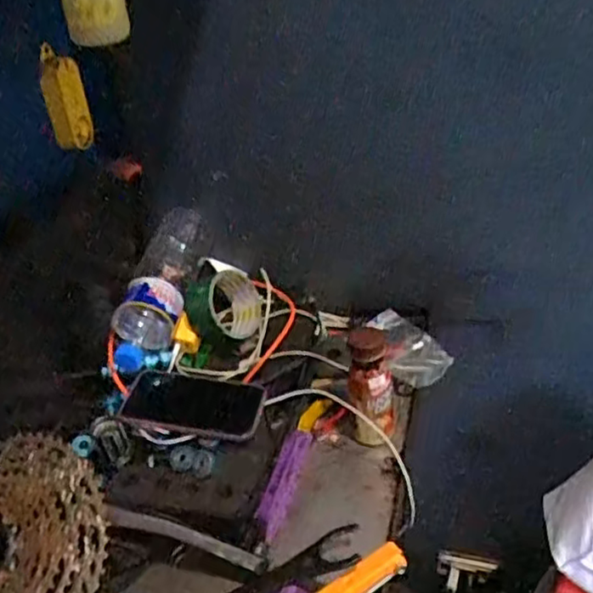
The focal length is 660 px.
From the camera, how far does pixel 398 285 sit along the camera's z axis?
0.93 metres

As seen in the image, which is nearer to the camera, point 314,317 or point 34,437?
point 34,437

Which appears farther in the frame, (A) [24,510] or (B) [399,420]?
(B) [399,420]

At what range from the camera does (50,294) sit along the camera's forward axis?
2.489 feet

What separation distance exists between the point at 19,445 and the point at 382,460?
38.1 centimetres

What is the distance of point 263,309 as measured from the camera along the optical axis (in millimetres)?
859

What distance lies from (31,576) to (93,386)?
0.863ft

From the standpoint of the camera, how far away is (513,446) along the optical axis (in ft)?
3.24

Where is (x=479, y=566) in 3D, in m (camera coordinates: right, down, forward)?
(0.329, 0.485, 1.196)

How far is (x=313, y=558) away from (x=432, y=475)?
0.44 meters

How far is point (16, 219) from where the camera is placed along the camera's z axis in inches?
28.25

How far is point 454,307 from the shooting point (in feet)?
3.15

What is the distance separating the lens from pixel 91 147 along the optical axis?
31.73 inches

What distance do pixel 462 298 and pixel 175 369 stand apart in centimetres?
41.3

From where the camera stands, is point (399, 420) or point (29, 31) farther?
point (399, 420)

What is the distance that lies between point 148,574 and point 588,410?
628 mm

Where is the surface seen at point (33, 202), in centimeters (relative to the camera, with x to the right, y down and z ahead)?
(-29.4, -10.5, 73.4)

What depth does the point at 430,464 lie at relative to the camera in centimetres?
101.2

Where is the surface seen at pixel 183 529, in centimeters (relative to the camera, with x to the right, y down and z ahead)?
(-10.6, 22.0, 62.3)

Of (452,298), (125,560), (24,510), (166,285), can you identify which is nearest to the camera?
(24,510)

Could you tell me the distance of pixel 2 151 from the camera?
2.334 feet

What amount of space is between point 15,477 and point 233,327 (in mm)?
336

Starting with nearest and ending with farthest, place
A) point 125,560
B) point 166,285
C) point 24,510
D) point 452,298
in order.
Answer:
point 24,510, point 125,560, point 166,285, point 452,298
